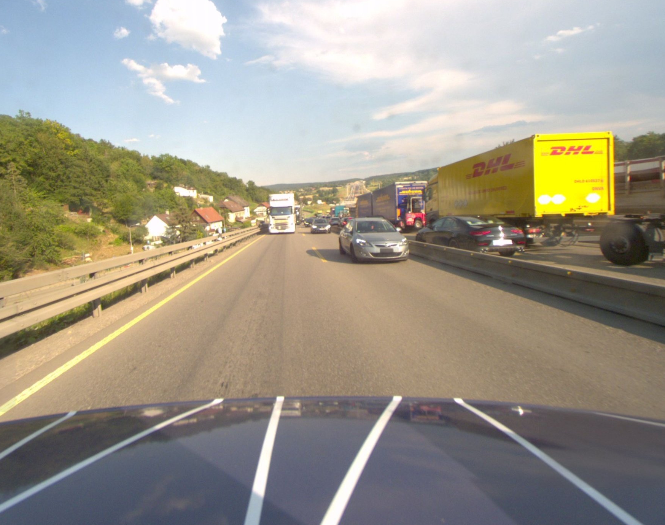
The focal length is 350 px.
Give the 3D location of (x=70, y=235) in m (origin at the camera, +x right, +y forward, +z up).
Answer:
(-48.06, 56.76, 4.69)

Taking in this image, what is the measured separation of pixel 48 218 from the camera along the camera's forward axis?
45211 millimetres

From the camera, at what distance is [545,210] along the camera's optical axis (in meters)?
12.6

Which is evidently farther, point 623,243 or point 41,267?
point 41,267

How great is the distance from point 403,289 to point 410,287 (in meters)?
0.30

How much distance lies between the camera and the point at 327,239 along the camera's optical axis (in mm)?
24605

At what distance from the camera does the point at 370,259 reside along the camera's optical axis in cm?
1140

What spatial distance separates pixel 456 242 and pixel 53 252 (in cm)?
5829

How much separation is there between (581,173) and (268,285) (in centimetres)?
1108

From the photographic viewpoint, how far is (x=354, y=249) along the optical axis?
38.3ft

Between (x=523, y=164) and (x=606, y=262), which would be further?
(x=523, y=164)

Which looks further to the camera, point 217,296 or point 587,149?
point 587,149

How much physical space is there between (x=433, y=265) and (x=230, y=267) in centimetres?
673

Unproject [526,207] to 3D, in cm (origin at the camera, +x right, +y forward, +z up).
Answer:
(652, 1298, 197)

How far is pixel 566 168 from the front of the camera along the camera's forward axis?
12503 millimetres

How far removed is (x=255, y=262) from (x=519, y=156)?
33.6ft

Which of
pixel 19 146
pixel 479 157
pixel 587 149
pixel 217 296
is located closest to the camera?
pixel 217 296

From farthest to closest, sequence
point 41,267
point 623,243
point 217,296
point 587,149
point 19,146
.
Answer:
1. point 19,146
2. point 41,267
3. point 587,149
4. point 623,243
5. point 217,296

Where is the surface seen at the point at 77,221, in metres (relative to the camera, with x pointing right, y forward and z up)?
(-57.88, 70.07, 8.87)

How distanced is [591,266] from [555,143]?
4.34 meters

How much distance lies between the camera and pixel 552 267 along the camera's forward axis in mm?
10705

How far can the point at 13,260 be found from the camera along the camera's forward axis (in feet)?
121

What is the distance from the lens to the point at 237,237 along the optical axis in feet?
64.4
